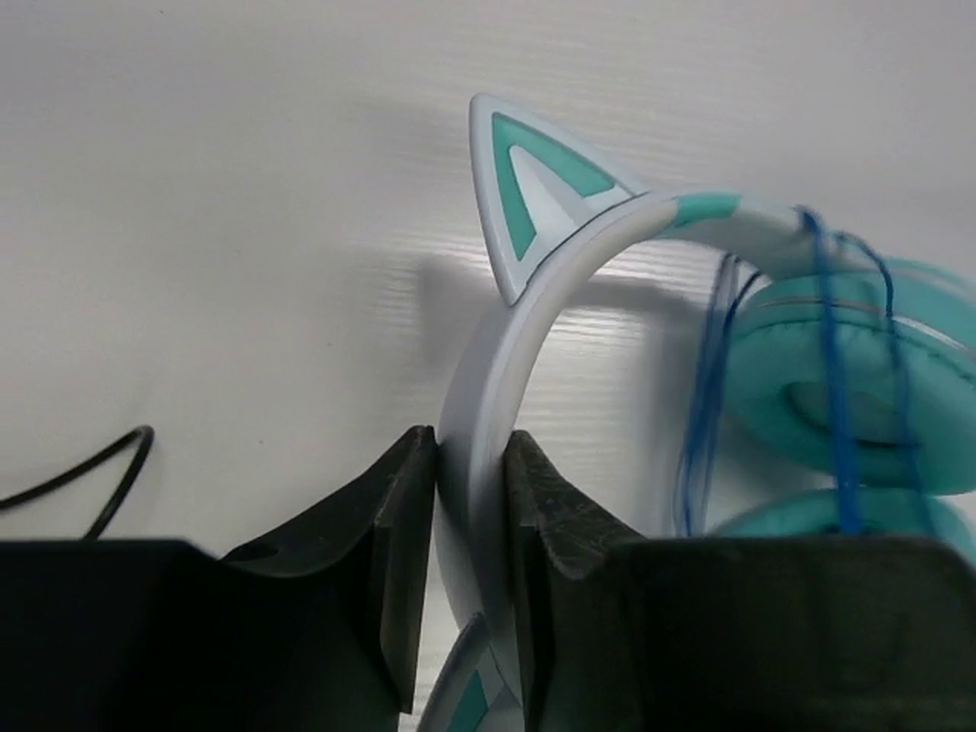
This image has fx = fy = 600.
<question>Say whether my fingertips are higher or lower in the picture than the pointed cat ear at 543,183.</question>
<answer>In the picture, the fingertips appear lower than the pointed cat ear at 543,183.</answer>
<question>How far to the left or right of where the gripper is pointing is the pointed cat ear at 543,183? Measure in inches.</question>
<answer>I need to move sideways to line up with the pointed cat ear at 543,183, and the move is 0.7 inches to the right.</answer>
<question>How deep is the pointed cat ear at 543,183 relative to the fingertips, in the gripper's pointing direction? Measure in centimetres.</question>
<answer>To be level with the pointed cat ear at 543,183, the gripper must still advance 4.2 centimetres.</answer>
